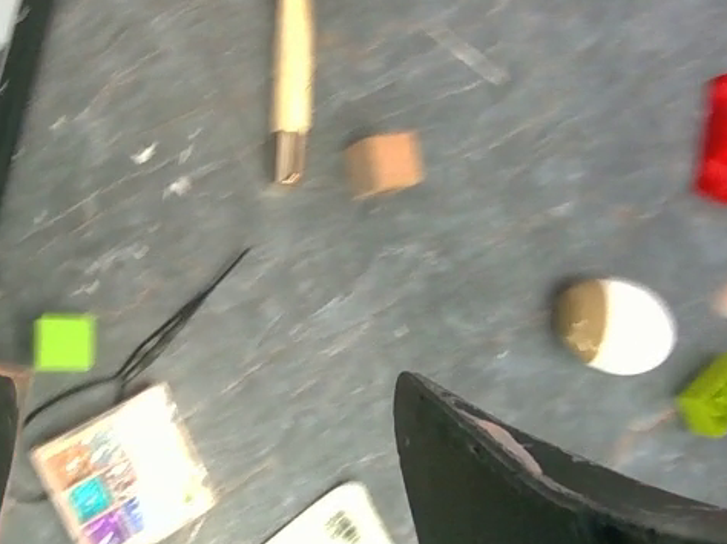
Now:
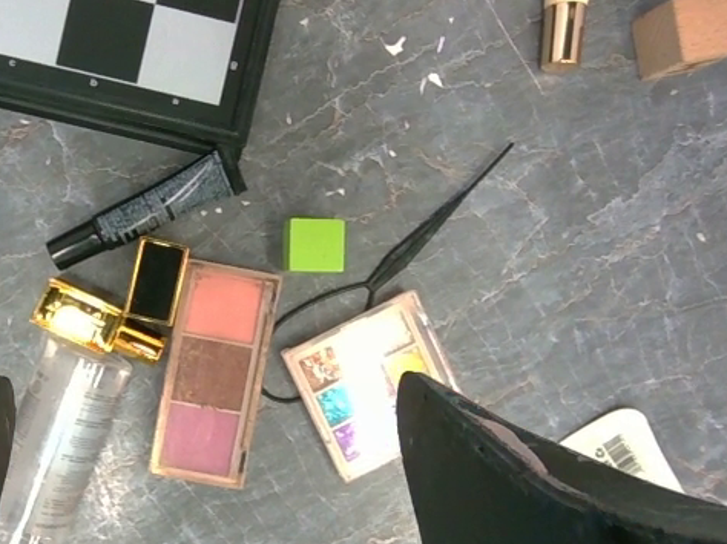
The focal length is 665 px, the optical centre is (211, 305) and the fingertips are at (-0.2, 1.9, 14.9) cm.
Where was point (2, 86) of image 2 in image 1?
out of view
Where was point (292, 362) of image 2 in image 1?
[40, 461]
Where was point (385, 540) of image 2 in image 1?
out of view
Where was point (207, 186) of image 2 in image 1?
out of view
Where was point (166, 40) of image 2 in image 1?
out of view
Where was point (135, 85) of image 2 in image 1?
out of view
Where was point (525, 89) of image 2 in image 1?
[256, 202]
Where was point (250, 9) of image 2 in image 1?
[0, 111]
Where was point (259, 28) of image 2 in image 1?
[9, 128]
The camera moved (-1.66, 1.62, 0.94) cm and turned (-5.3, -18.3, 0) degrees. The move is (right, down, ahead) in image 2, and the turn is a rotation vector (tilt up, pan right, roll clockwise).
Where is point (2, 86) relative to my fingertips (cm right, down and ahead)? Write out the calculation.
Same point in image 1: out of view, so can't triangulate
Depth by eye ≈ 28.2 cm
Right of the camera = (x - centre x) * depth / focal length = (2 - 211) * 28.2 / 665 = -8.9 cm
Down from the camera = (y - centre y) * depth / focal length = (86 - 305) * 28.2 / 665 = -9.3 cm
From the fingertips = (right, down, depth) - fingertips = (-8.9, -9.3, 28.2) - (-0.2, 1.9, 14.9) = (-8.7, -11.2, 13.3) cm
Between the fingers? no
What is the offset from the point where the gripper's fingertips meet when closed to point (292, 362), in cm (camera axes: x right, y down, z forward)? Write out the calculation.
Same point in image 1: (40, 461)
Lens distortion: small
Without the rotation = (40, 461) rotated by (5.3, 18.3, 0) degrees = (257, 393)
Parallax in x = 257 - 292 = -35 px
Pixels from centre = 257 - 211 = 46 px
Depth = (focal length * move right - pixels from centre * move ahead) / parallax = (665 * (-1.66) - 46 * 0.94) / (-35) = (-1103.9 - 43.24) / (-35) = -1147.14 / (-35) = 32.8 cm
Right of the camera = (x - centre x) * depth / focal length = (292 - 211) * 32.8 / 665 = 4.0 cm
Down from the camera = (y - centre y) * depth / focal length = (362 - 305) * 32.8 / 665 = 2.8 cm
From the fingertips = (right, down, depth) - fingertips = (4.0, 2.8, 32.8) - (-0.2, 1.9, 14.9) = (4.2, 0.9, 17.9) cm
Between the fingers? no
